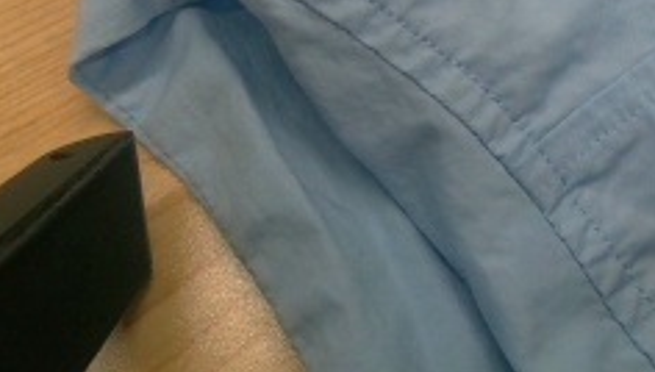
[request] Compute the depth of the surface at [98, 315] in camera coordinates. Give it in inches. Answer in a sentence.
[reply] From the viewpoint of this photo, the surface at [98, 315] is 3.1 inches away.
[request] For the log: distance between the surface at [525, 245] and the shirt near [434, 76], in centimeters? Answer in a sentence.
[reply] A straight line from the surface at [525, 245] to the shirt near [434, 76] would be 2.7 centimeters long.
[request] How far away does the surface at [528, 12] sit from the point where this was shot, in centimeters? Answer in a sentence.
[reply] In camera coordinates, the surface at [528, 12] has a depth of 8.9 centimeters.
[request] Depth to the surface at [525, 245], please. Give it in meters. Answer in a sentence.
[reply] Seen from the camera, the surface at [525, 245] lies at a depth of 0.084 meters.
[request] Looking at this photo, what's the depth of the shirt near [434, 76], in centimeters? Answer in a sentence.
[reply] The shirt near [434, 76] appears at a camera distance of 8.4 centimeters.
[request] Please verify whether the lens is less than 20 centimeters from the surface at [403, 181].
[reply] yes
